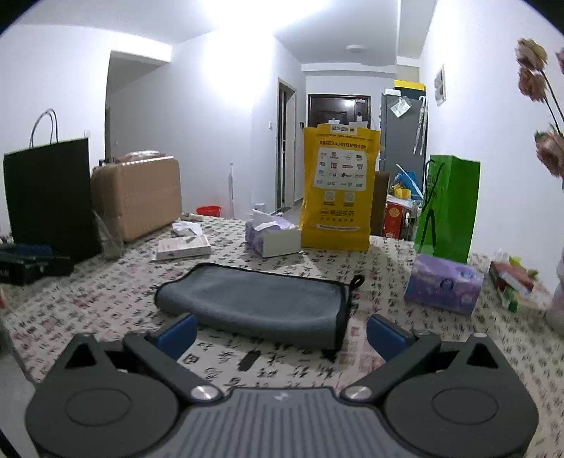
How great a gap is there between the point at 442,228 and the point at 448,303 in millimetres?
203

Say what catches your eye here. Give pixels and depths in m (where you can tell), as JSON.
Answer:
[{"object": "tan suitcase", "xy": [138, 194], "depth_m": 0.661}, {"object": "black bag", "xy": [49, 197]}]

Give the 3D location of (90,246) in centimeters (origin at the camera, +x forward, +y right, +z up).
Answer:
(56.3, -51.9, 1.8)

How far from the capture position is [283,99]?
11.720ft

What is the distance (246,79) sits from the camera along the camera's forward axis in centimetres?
254.8

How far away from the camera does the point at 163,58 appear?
257.0cm

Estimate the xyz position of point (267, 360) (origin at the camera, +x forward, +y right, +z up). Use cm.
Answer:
(30.5, -2.0, -13.3)

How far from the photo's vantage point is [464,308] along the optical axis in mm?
369

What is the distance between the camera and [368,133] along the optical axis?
532 mm

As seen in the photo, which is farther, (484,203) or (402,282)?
(484,203)

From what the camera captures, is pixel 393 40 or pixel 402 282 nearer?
pixel 402 282

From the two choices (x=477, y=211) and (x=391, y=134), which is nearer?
(x=477, y=211)

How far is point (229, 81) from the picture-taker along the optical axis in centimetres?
260.4

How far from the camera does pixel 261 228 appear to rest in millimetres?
588

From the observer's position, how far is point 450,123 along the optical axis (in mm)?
1563

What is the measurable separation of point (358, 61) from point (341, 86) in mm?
674

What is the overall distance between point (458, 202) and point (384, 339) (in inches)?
20.56

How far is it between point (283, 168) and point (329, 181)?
366.8 cm
